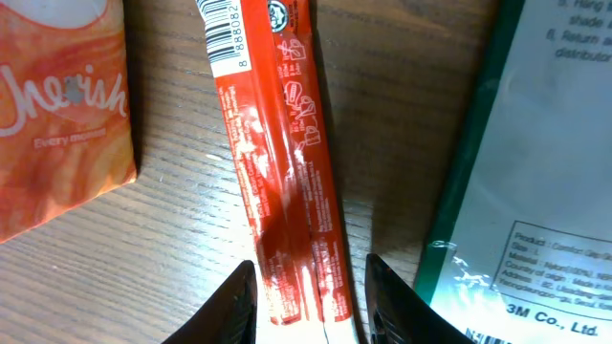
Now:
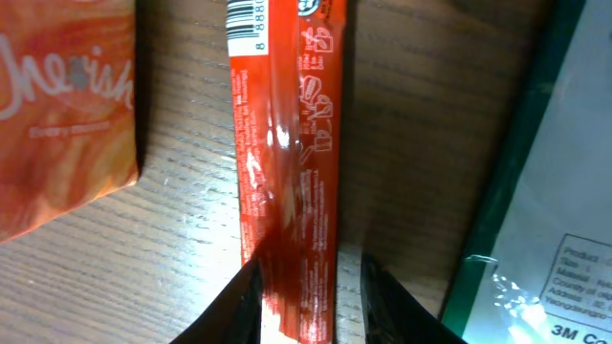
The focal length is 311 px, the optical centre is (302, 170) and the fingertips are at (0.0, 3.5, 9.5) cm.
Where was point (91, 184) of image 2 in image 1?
[91, 184]
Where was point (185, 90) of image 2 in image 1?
[172, 97]
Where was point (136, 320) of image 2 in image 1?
[143, 300]
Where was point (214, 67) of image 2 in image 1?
[196, 75]
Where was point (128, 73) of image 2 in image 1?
[120, 85]
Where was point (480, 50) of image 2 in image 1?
[435, 50]
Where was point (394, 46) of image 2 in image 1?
[355, 49]
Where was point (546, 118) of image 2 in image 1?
[492, 114]
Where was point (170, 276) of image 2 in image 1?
[170, 262]
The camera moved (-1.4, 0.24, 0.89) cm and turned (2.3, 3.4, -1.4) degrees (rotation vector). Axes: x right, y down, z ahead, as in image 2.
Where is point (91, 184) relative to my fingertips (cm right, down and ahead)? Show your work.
Match in image 1: (91, 184)
Lens distortion: small
With the camera's turn undone = (91, 184) rotated by (-2.3, -3.4, 1.4) degrees = (62, 192)
Disparity in x = 62 - 91 = -29 px
Pixels from centre = 62 - 302 = -240 px
Depth = (focal length · move right - pixels from centre · move ahead) / disparity = (311 · (-1.4) - (-240) · 0.89) / (-29) = (-435.4 - (-213.6)) / (-29) = -221.8 / (-29) = 7.6 cm
Right of the camera = (x - centre x) · depth / focal length = (91 - 302) · 7.6 / 311 = -5.2 cm
Down from the camera = (y - centre y) · depth / focal length = (184 - 170) · 7.6 / 311 = 0.3 cm
Offset = (right, down, depth) - fingertips = (-5.2, 0.3, 7.6) - (0.0, 3.5, 9.5) = (-5.2, -3.2, -1.9) cm
Is that point where the fingertips would close? no
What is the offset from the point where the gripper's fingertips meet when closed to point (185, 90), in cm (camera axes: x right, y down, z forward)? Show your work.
Match in image 1: (172, 97)
Lens distortion: small
With the camera's turn undone = (172, 97) rotated by (-2.3, -3.4, 1.4) degrees = (153, 105)
Disparity in x = 153 - 185 = -32 px
Pixels from centre = 153 - 302 = -149 px
Depth = (focal length · move right - pixels from centre · move ahead) / disparity = (311 · (-1.4) - (-149) · 0.89) / (-32) = (-435.4 - (-132.61)) / (-32) = -302.79 / (-32) = 9.5 cm
Right of the camera = (x - centre x) · depth / focal length = (185 - 302) · 9.5 / 311 = -3.6 cm
Down from the camera = (y - centre y) · depth / focal length = (90 - 170) · 9.5 / 311 = -2.4 cm
Offset = (right, down, depth) - fingertips = (-3.6, -2.4, 9.5) - (0.0, 3.5, 9.5) = (-3.6, -5.9, 0.0) cm
Is that point where the fingertips would close? no
